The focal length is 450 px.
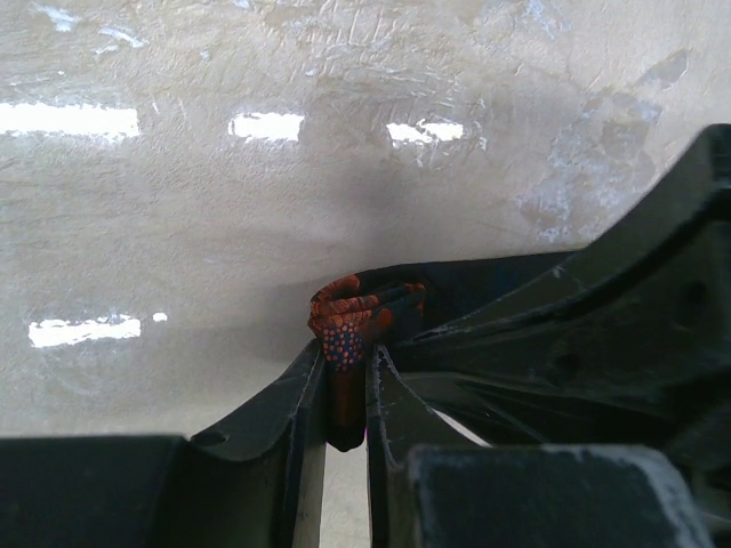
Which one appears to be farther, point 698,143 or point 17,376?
point 17,376

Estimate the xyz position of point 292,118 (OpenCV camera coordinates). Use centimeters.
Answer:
(-2.9, -5.8, 16.0)

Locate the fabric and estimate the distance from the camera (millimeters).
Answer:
[343, 317], 124 millimeters

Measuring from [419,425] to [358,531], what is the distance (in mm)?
160

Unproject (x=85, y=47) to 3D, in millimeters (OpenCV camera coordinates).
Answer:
(-89, -71, 135)

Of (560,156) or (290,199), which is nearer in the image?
(290,199)

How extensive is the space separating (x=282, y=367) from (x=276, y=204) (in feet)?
0.211

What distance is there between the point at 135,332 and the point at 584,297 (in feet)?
0.477

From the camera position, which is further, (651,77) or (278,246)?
(651,77)

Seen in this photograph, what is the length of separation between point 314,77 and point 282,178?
38 millimetres

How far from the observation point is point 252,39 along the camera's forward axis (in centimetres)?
15.0

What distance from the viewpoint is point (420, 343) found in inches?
5.77

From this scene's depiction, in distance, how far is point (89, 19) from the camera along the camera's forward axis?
13.4 cm

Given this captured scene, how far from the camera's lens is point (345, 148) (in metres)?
0.169

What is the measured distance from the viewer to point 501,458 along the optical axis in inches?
1.29

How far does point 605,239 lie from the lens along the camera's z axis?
4.23 inches

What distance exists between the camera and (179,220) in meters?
0.155

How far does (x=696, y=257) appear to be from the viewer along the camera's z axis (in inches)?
2.90
